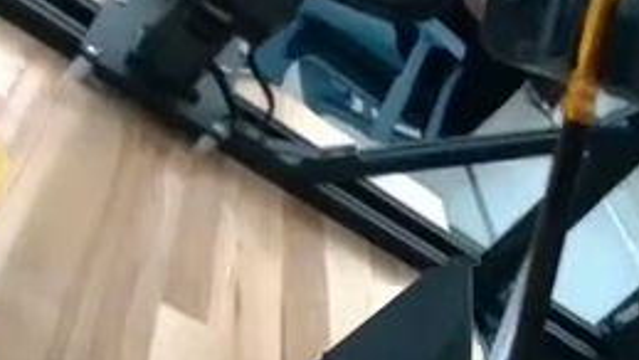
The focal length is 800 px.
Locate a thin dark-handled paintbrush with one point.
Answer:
(544, 247)

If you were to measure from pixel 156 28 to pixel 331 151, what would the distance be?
0.18 m

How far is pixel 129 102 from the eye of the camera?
66.2 cm

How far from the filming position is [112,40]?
658 mm

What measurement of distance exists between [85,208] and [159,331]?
9.6 centimetres

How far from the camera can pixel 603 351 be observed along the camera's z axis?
2.893 ft

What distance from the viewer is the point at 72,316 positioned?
46.6cm

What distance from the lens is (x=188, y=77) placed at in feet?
2.19

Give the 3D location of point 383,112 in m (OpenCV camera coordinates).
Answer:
(0.180, -0.186, 2.199)

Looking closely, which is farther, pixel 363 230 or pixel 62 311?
pixel 363 230

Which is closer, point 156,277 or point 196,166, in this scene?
point 156,277

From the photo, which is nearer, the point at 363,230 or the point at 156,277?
the point at 156,277

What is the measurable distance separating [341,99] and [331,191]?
1.53 meters

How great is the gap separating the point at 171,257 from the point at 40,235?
8.9 cm

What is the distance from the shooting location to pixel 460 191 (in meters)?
3.76

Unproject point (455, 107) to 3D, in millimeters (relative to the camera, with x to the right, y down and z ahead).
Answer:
(369, -197, 2144)

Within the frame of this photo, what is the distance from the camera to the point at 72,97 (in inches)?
24.36

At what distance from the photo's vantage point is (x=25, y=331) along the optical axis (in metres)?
0.44
